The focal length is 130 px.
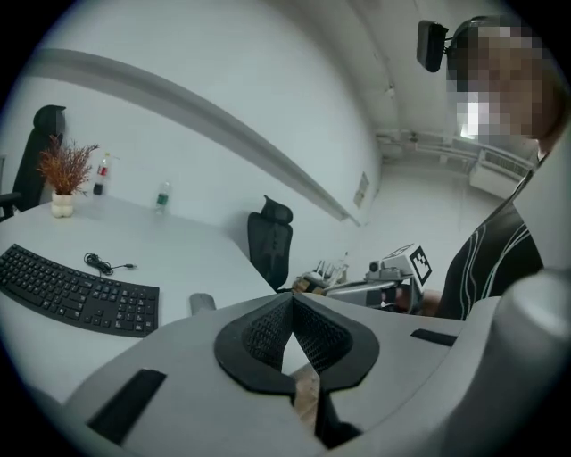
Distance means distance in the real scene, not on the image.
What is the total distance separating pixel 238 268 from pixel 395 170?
3.341m

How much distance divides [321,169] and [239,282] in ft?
4.159

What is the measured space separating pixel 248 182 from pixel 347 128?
138.1 cm

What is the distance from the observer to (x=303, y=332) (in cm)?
9.2

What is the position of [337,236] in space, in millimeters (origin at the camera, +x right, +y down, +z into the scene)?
(872, 171, 2352)

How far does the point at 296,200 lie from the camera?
1429mm

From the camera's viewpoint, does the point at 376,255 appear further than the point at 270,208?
Yes

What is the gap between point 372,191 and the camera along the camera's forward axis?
2403mm

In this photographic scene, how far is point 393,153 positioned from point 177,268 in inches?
133.29

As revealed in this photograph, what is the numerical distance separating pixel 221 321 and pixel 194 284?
374 millimetres

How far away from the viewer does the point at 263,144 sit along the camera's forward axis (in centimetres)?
92.2

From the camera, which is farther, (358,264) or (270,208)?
(358,264)

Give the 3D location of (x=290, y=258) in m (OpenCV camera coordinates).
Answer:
(0.014, 0.392, 1.683)

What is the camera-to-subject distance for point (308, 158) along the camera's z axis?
3.743 ft

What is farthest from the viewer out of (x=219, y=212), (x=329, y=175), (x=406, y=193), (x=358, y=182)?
(x=406, y=193)

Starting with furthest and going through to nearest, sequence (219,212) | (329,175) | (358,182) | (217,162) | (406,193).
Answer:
(406,193) > (358,182) > (329,175) > (219,212) > (217,162)

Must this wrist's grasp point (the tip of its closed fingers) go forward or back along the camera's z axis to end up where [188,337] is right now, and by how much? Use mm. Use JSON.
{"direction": "back", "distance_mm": 67}

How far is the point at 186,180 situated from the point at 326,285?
128.6 cm

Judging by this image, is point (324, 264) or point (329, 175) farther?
point (324, 264)

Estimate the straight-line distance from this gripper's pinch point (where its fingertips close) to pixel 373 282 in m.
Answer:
0.168

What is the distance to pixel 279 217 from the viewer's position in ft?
3.491

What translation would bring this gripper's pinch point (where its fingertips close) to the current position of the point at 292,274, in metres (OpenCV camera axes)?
(0.032, 0.608, 1.728)

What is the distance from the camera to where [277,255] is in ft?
3.396

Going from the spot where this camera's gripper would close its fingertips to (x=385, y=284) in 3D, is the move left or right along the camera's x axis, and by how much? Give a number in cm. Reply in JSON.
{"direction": "right", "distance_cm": 13.7}

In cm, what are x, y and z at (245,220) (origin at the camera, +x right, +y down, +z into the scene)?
(-37.4, -5.7, 112.6)

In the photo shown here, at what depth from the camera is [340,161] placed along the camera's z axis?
145.2cm

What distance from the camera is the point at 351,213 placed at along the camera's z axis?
2041 mm
